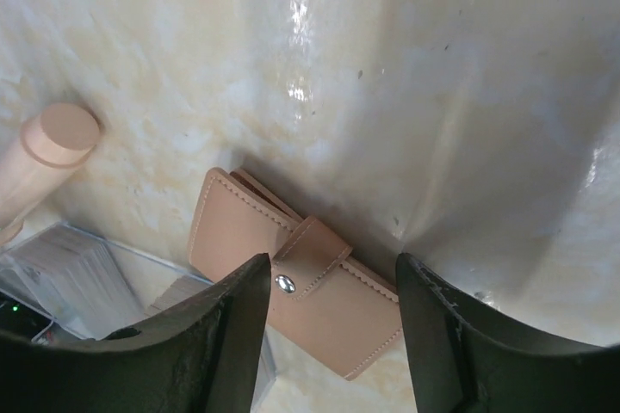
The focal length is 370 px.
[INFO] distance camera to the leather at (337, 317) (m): 0.163
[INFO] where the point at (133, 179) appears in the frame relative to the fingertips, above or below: above
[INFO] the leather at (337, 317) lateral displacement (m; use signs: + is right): 0.001
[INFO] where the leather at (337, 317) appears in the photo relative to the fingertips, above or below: below
